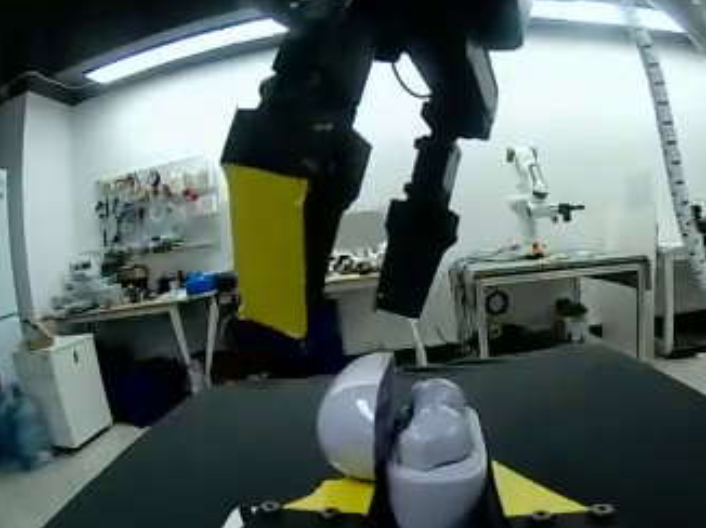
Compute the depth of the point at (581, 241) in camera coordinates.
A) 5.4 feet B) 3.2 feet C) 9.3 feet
C

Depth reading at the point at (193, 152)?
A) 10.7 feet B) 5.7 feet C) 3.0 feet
A

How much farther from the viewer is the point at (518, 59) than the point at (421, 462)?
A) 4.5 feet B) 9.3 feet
B

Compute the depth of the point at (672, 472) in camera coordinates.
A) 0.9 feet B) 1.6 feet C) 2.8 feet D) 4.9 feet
A

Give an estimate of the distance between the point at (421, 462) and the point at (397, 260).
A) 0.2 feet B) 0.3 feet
B

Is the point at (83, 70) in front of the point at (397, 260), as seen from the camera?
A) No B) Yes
A

